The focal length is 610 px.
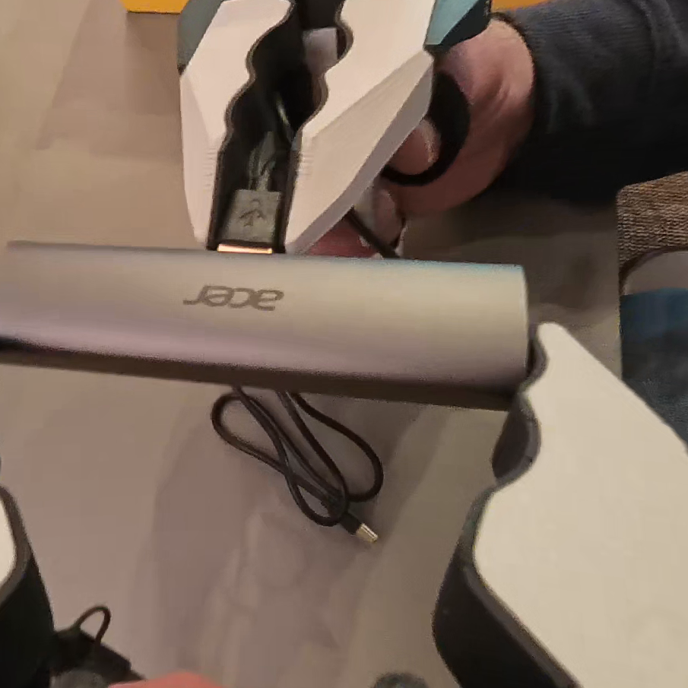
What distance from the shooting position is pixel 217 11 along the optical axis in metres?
0.186

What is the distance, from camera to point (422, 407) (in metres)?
0.299

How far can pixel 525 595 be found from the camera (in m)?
0.071

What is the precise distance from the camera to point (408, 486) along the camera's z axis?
28.3cm

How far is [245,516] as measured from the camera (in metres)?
0.273

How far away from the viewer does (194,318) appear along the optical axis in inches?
4.57

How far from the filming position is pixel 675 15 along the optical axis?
295mm

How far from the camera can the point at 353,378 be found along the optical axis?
0.381 feet
